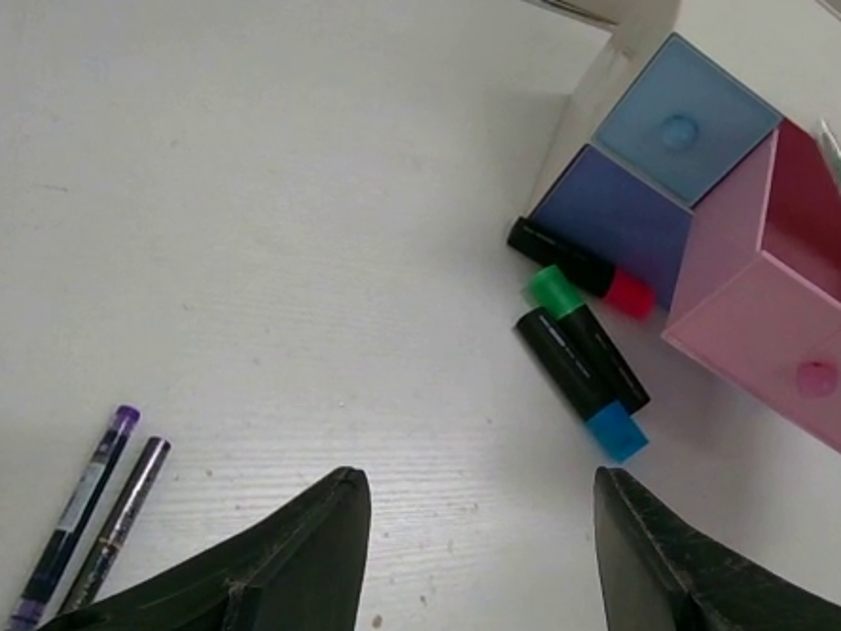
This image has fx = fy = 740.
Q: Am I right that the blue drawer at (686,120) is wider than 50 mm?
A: Yep
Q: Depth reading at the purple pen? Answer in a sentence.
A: Its depth is about 272 mm.
